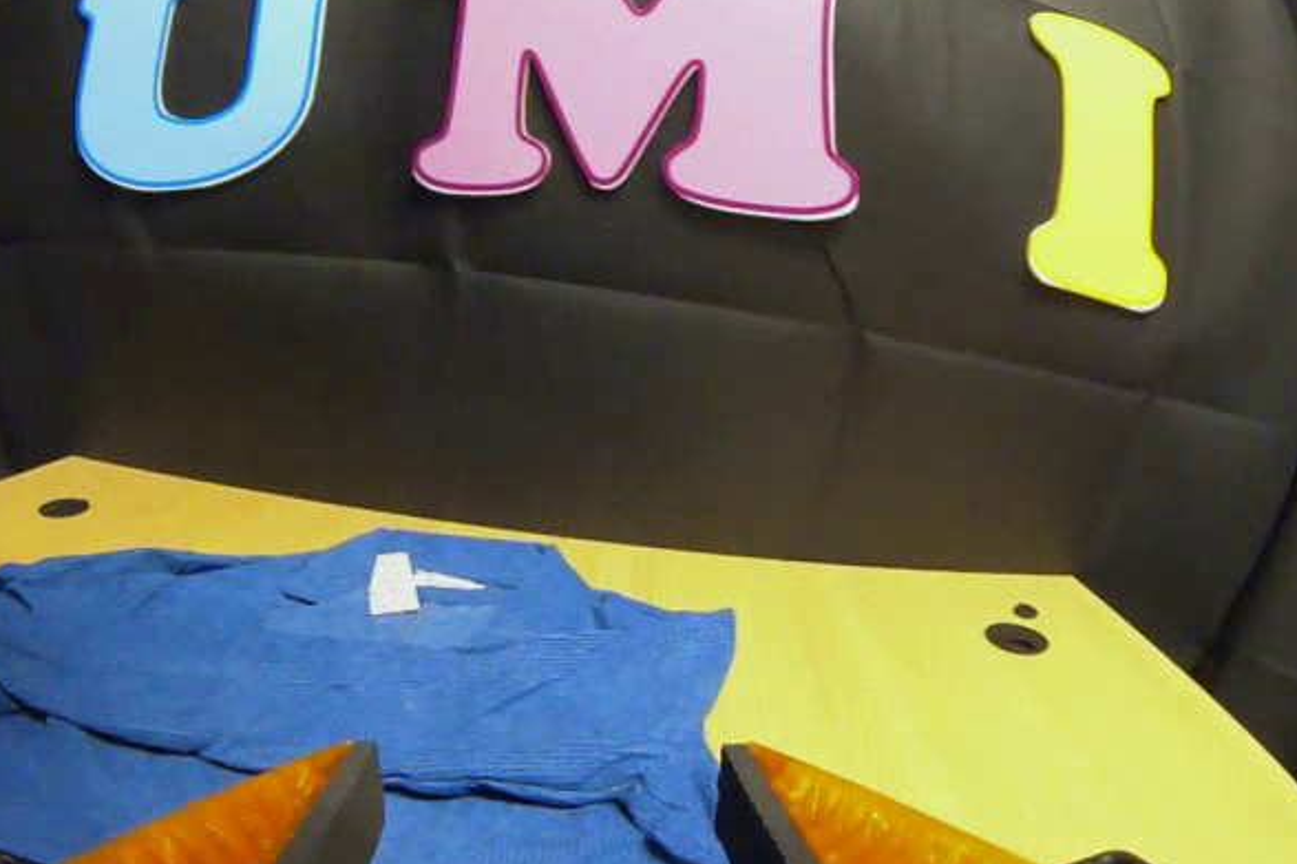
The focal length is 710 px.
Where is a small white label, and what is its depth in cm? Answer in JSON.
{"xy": [401, 582], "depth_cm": 48.5}
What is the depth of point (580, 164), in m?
0.504
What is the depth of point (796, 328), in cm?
52.3
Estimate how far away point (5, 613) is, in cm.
35.3
